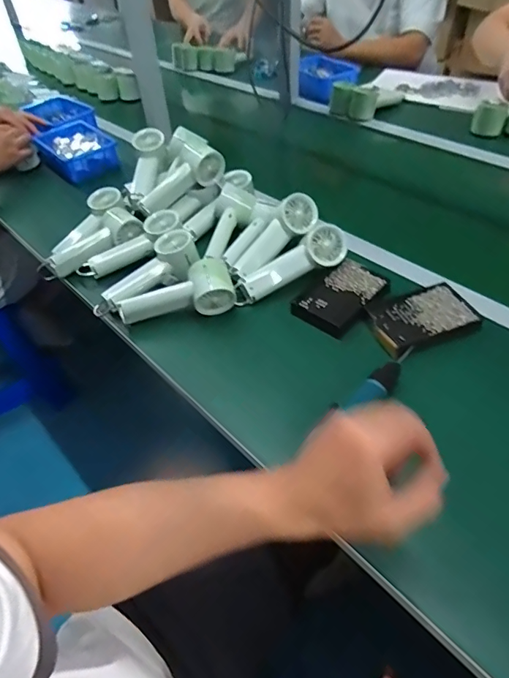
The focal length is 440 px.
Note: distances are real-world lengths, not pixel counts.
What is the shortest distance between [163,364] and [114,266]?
199mm

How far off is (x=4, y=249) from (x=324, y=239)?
3.065ft

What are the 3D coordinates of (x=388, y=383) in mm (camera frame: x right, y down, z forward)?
(173, 58, 578)

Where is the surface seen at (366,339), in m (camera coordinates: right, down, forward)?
(0.192, 0.001, 0.771)

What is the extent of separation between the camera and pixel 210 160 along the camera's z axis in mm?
824

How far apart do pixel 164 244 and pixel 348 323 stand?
1.081ft

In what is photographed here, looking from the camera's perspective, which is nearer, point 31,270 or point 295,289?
point 295,289

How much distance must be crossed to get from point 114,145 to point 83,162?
83mm

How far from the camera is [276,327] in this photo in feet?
2.492

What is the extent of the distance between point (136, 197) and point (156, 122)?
0.376 metres

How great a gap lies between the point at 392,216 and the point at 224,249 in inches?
23.91

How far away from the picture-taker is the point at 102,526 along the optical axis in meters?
0.372

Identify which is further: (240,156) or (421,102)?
(240,156)

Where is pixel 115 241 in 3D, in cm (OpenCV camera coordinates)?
(-24.8, -17.3, 79.7)

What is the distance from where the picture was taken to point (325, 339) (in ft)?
2.546

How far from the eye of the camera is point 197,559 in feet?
1.214

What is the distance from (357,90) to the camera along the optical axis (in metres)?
1.158

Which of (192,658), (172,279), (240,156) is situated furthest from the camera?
(240,156)

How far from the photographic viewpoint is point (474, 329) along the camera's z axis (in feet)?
2.043

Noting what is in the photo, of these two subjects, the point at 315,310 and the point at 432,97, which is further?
the point at 432,97

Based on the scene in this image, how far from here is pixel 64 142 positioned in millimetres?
1113

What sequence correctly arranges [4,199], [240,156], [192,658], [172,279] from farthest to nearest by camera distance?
1. [240,156]
2. [4,199]
3. [172,279]
4. [192,658]

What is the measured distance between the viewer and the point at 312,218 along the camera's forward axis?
75.1 cm
